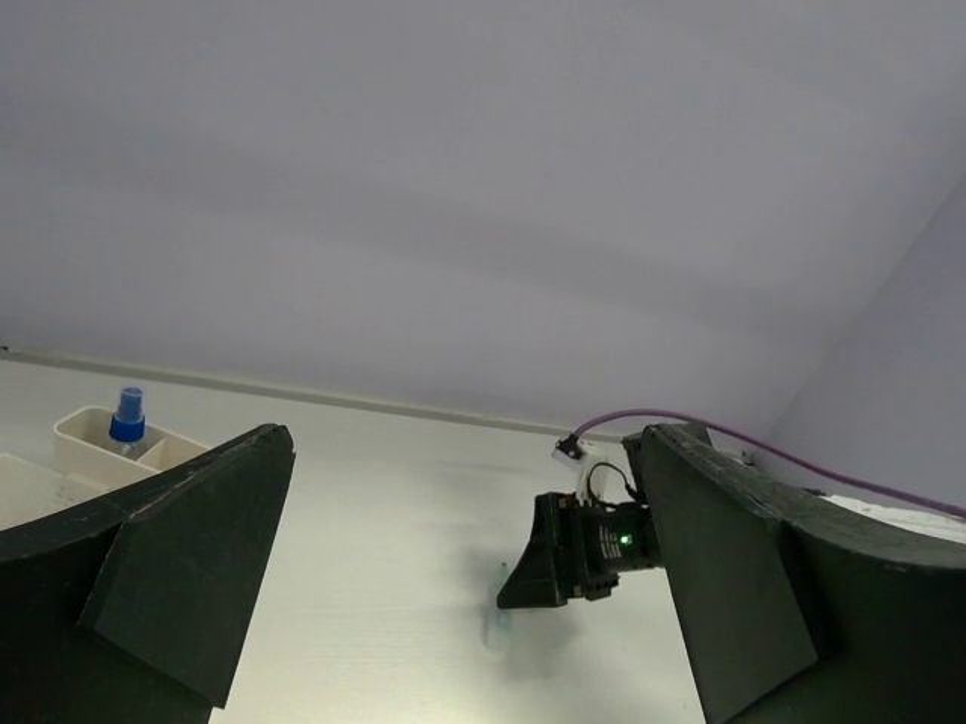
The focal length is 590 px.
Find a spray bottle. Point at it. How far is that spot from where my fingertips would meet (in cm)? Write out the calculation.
Where the fingertips would meet: at (464, 435), depth ≈ 14.9 cm
Spray bottle: at (127, 417), depth ≈ 42.9 cm
Forward = object depth − fingertip depth = 42.9 − 14.9 = 28.0 cm
Right of the fingertips ≈ -25.8 cm
Down from the fingertips ≈ 1.8 cm
Straight-line distance = √(forward² + right² + down²) = √(28.0² + (-25.8)² + 1.8²) = 38.1 cm
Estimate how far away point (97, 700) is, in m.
0.080
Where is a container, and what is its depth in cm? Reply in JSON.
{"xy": [91, 447], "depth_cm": 41.5}
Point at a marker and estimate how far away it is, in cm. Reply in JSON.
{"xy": [498, 622], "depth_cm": 58.5}
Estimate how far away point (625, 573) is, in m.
0.706
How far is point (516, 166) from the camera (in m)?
0.694
